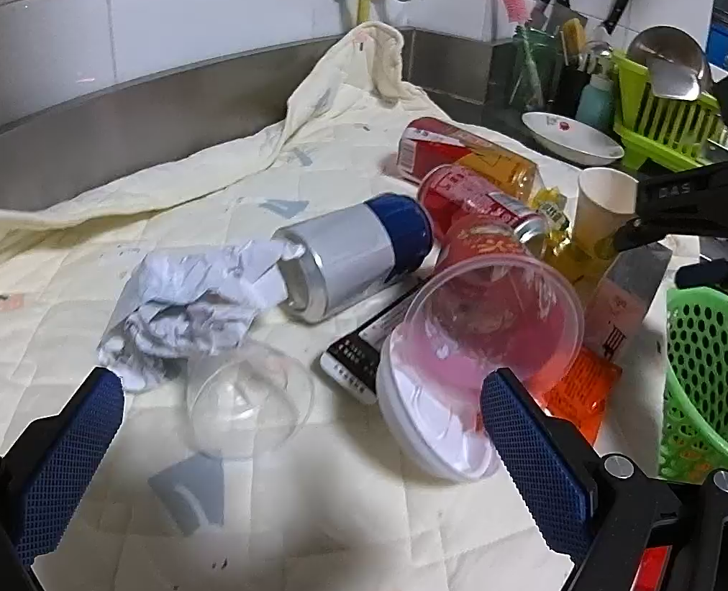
Find the depth of the spot at pixel (x=125, y=90).
341 millimeters.

Are the camera and the spot at pixel (x=70, y=49) separated by more than 450 millimeters?
No.

Depth estimate for the spot at pixel (x=291, y=249), please.
252 millimeters.

